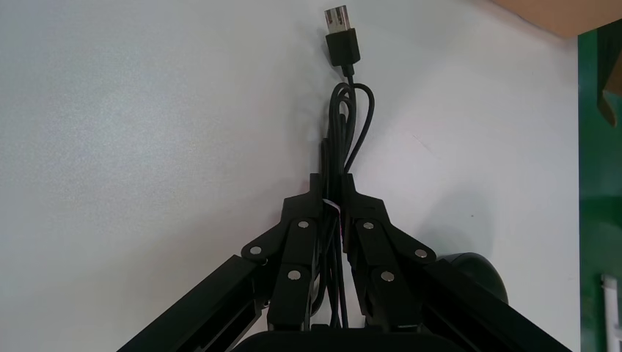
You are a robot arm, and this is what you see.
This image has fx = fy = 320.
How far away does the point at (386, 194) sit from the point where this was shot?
about 201 mm
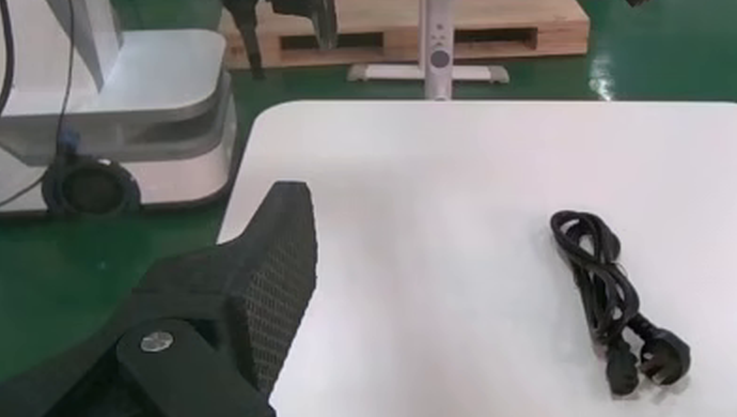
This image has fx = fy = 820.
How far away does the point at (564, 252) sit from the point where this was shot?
about 661 mm
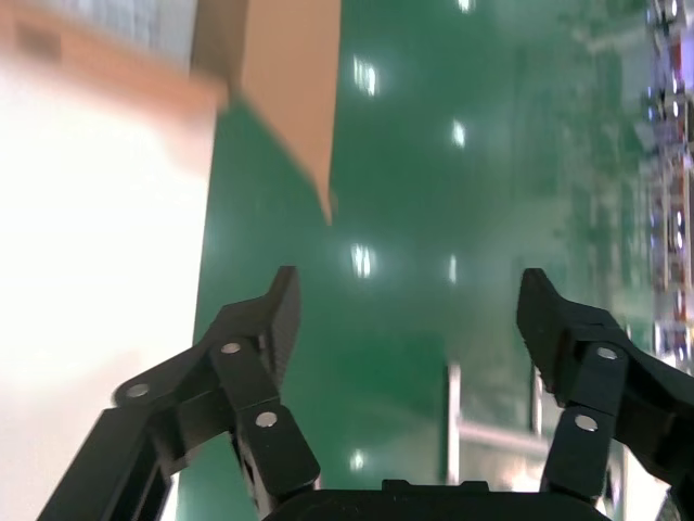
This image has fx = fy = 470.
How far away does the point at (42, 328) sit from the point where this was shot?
about 256 mm
